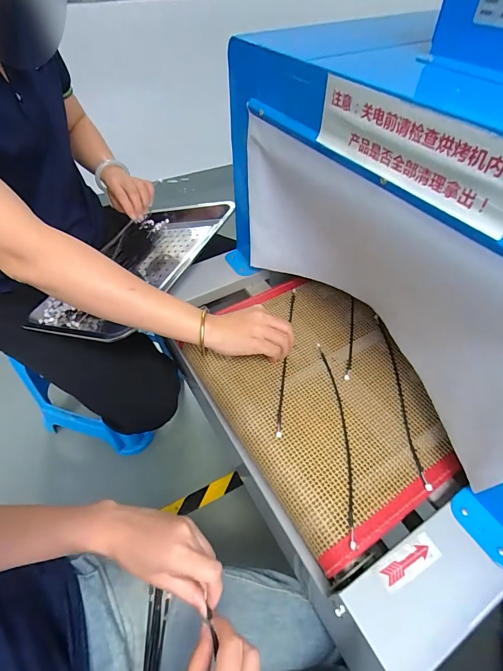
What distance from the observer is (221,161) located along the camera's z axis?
79.58 inches

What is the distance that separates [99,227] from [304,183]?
554 millimetres

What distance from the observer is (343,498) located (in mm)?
405

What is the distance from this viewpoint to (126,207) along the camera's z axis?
2.240 ft

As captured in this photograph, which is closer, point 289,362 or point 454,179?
point 454,179

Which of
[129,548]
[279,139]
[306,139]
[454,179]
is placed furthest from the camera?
[279,139]

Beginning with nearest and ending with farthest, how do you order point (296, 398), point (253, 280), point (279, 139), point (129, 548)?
point (129, 548)
point (279, 139)
point (296, 398)
point (253, 280)

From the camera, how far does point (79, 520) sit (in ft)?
1.086

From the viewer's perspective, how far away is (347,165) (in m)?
0.353

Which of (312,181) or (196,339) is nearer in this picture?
(312,181)

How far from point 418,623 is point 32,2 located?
110.9cm

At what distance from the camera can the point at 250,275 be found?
647 millimetres

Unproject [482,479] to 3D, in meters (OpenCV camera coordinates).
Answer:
(0.248, 0.155, 0.375)

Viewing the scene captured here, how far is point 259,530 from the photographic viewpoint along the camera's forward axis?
901 millimetres

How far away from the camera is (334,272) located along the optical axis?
533 mm

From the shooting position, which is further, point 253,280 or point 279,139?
point 253,280

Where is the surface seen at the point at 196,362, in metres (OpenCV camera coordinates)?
(-0.087, 0.044, 0.557)

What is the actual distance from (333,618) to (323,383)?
1.045ft

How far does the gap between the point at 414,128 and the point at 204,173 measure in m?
1.884

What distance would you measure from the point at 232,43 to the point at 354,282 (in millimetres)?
358

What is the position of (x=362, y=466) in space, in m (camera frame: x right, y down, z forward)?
(0.137, 0.161, 0.429)

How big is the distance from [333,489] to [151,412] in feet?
1.250

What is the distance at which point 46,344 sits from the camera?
649 millimetres
